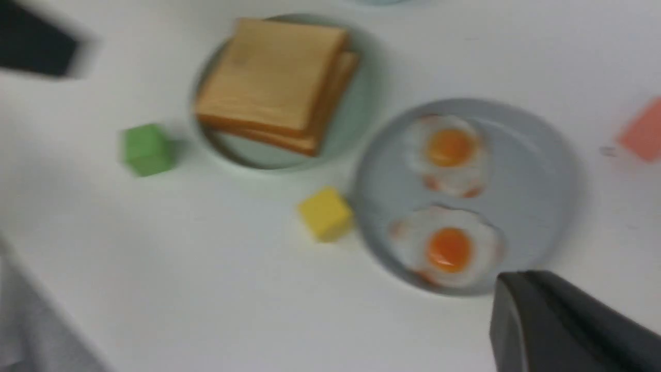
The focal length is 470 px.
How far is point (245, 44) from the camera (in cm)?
46.4
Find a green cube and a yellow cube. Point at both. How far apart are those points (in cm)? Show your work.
Green cube: pixel (147, 146), depth ≈ 43.5 cm
Yellow cube: pixel (324, 210), depth ≈ 38.9 cm
Offset across the image ≈ 17.5 cm
Depth offset = 43.5 - 38.9 = 4.6 cm
Total distance = sqrt(offset across the image^2 + depth offset^2) = sqrt(17.5^2 + 4.6^2) = 18.1 cm
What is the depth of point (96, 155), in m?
0.481
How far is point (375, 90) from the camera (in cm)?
47.5
